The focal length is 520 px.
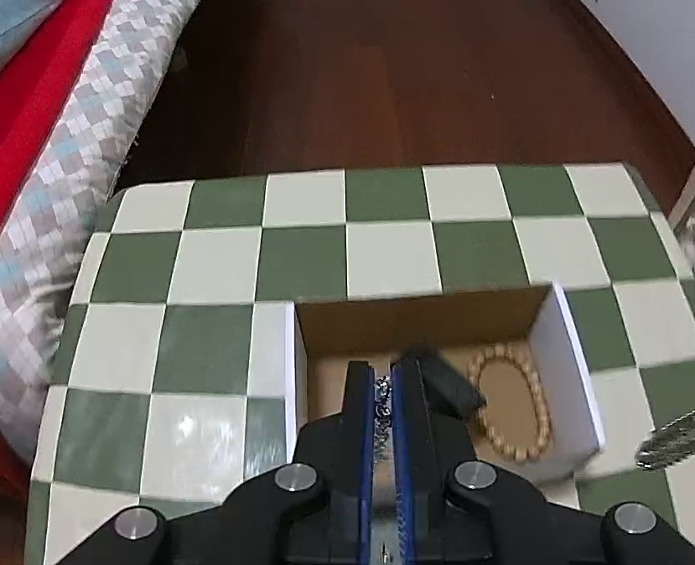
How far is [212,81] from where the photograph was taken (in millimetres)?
1353

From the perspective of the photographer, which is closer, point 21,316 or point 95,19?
point 21,316

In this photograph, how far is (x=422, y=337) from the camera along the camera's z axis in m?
0.366

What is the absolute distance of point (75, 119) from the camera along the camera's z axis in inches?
21.36

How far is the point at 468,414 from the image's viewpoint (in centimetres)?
30.1

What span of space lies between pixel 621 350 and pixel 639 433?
0.234 feet

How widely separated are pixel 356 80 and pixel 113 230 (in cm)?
104.3

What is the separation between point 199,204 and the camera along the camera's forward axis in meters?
0.472

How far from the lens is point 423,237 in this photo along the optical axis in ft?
1.444

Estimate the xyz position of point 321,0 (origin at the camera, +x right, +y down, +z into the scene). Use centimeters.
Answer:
(-10.5, -100.3, 164.3)

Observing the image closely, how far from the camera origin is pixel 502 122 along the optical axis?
122.1 cm

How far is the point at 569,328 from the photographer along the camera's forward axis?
304 millimetres

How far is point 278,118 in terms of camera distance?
1.238m

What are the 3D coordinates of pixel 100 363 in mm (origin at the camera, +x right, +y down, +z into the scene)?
(-199, 68, 378)

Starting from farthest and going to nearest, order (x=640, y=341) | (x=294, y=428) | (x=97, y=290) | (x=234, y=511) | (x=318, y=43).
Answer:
(x=318, y=43)
(x=97, y=290)
(x=640, y=341)
(x=294, y=428)
(x=234, y=511)

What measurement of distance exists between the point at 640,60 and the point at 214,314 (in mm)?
1426

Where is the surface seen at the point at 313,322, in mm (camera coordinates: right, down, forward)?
(-22, 27, 342)

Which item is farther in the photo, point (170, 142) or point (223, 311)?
point (170, 142)

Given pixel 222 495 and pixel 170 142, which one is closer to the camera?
pixel 222 495

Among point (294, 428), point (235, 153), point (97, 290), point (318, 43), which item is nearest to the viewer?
point (294, 428)

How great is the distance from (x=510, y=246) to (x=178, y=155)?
95.9 centimetres

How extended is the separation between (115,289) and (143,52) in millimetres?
442

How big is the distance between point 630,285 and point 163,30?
0.767 meters
